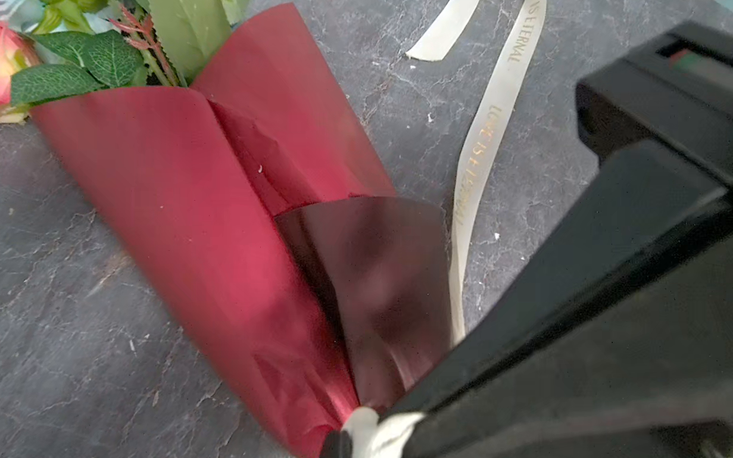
Relative to the camera, the surface at (147,24) sits at a depth of 22.1 cm.
Relative to the camera, the cream ribbon seen at (503,68) sits at a depth of 33.7 cm.
Relative to the camera, the surface at (358,261) sits at a depth of 16.4 cm.
Relative to the camera, the surface at (465,8) sits at a depth of 35.9 cm.
Relative to the camera, the surface at (613,178) sits at a depth of 7.8 cm.
